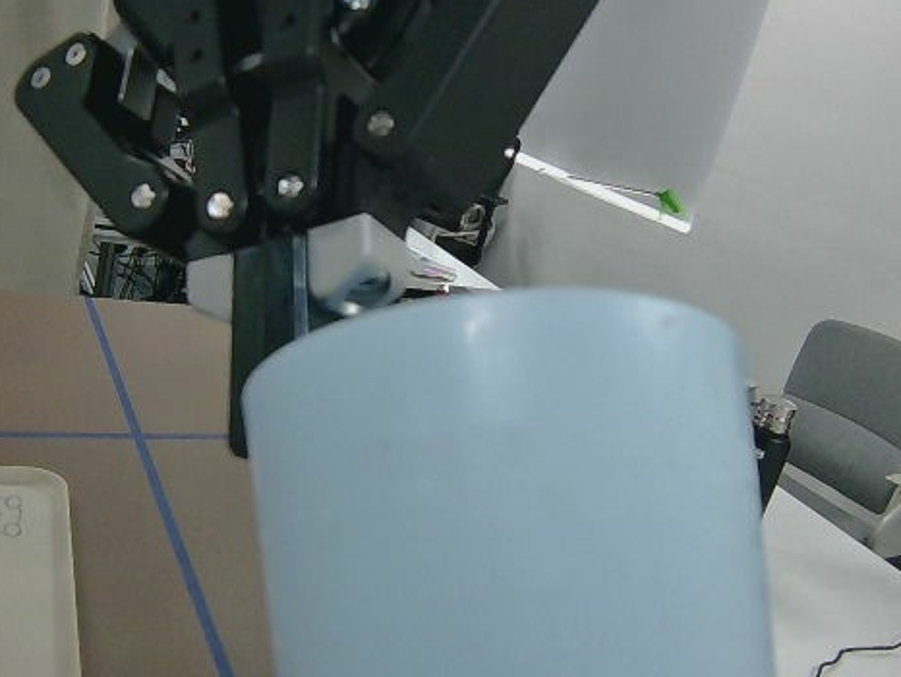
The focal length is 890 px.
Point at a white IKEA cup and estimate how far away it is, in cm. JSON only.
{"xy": [511, 509], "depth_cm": 12.1}
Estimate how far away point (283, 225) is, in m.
0.18
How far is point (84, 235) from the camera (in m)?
1.74
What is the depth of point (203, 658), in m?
0.65
